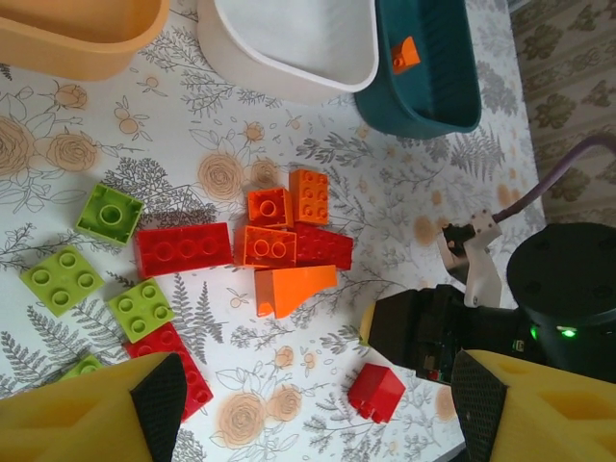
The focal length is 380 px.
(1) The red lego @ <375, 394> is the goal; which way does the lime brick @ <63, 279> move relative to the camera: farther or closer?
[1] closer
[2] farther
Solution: 2
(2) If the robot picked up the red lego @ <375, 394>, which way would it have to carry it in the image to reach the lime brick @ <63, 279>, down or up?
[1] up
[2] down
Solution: 1
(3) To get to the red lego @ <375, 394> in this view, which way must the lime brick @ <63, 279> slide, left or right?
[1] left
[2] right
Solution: 2
